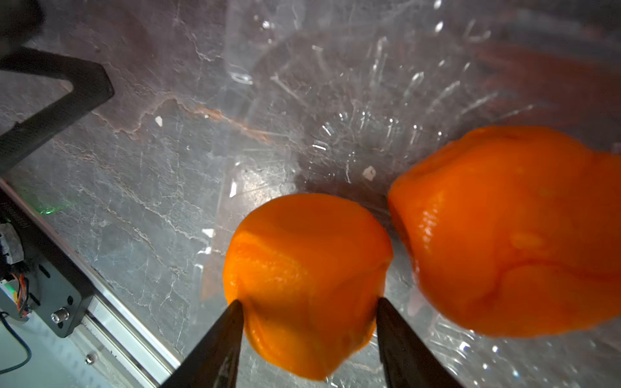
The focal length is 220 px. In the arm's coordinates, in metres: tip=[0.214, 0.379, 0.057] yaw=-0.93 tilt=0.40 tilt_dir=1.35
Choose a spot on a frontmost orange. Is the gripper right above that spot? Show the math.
Frontmost orange: at (288, 293)
Spot straight below the gripper: (308, 315)
Gap right in the picture ≈ -0.003 m
Gap up in the picture ≈ 0.019 m
Picture right, in the arm's axes = (cos(yaw), sin(yaw)) = (cos(-0.93), sin(-0.93)) = (0.598, -0.802)
Picture up, in the arm's axes = (-sin(yaw), cos(yaw)) = (0.802, 0.598)
Move = gap right × picture right + gap up × picture up = -0.003 × (0.598, -0.802) + 0.019 × (0.802, 0.598) = (0.013, 0.014) m
New position = tip + move = (0.214, 0.379) + (0.013, 0.014) = (0.227, 0.393) m
Length of the move = √(0.013² + 0.014²) = 0.019 m
Lined up (within 0.02 m)? 0.019 < 0.02, so yes
